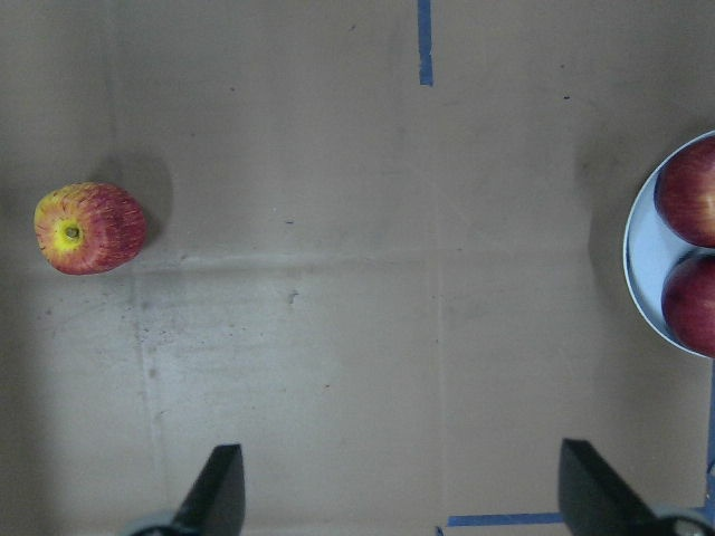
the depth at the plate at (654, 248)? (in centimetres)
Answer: 40.4 centimeters
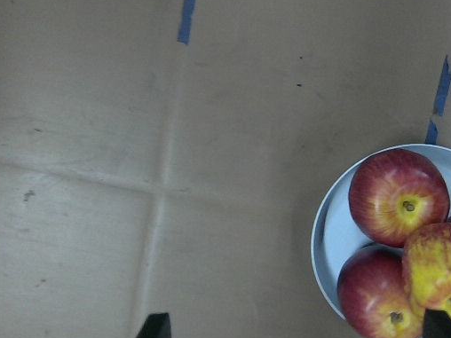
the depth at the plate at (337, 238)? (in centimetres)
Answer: 37.0 centimeters
